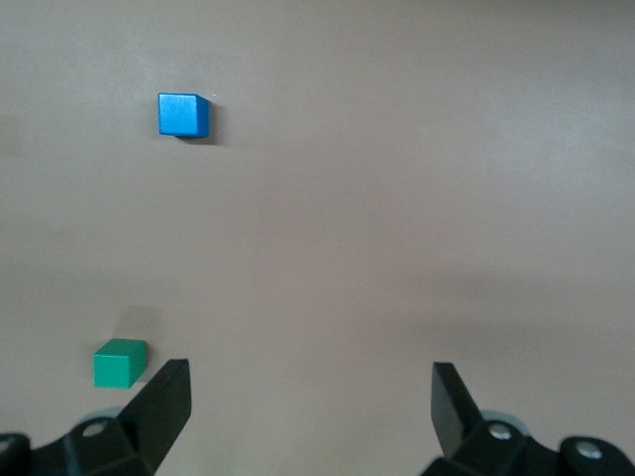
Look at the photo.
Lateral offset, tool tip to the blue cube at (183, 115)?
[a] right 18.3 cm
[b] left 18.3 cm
[b]
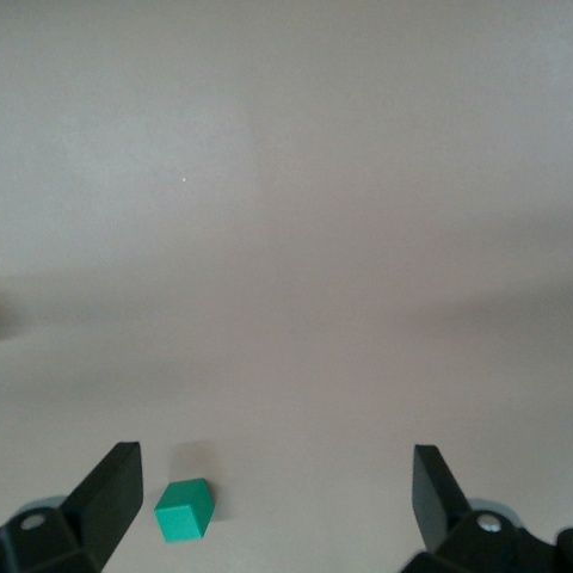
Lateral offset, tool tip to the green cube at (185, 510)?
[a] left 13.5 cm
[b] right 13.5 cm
[a]
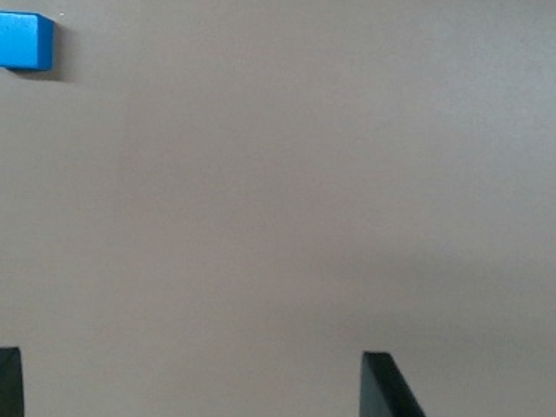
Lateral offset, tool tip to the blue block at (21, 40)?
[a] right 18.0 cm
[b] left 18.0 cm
[b]
